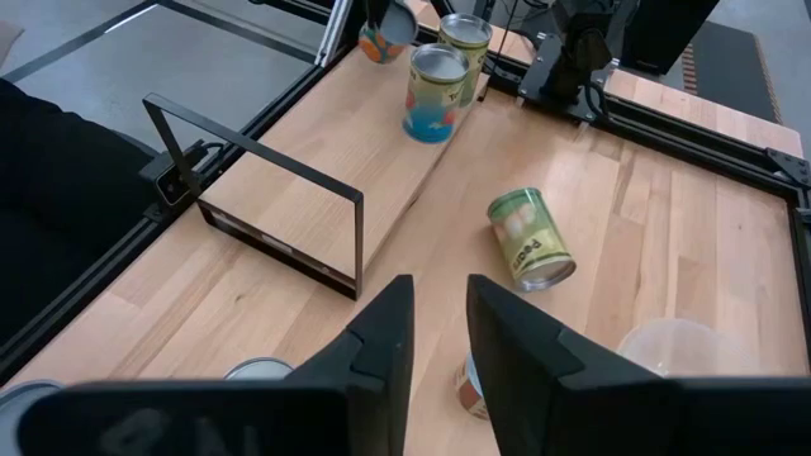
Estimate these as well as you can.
Is the green-labelled can at (541, 265)'s pixel x-coordinate greater than half the image width?
[a] no [b] yes
=> [b] yes
To crop the silver-topped can at (437, 61) out of the photo while keeping the green-labelled can at (541, 265), which edge should you trim from: bottom or top?
[a] top [b] bottom
=> [a] top
